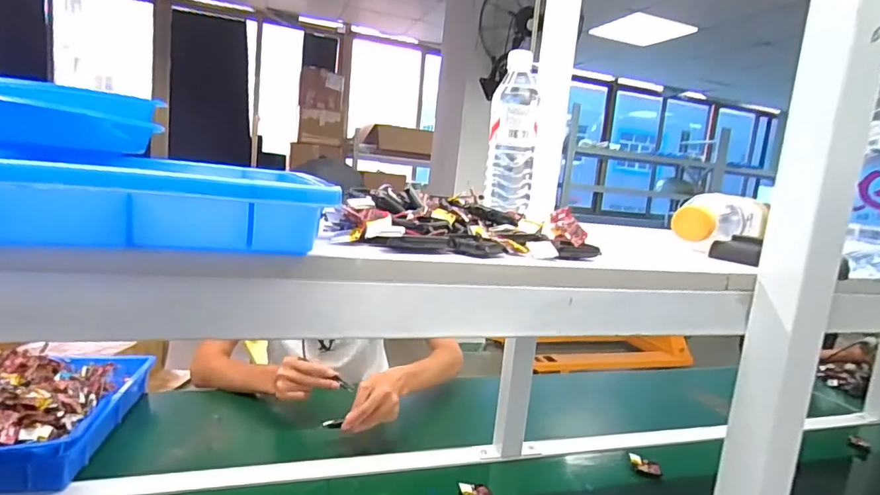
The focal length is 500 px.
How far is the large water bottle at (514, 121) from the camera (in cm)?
66.1
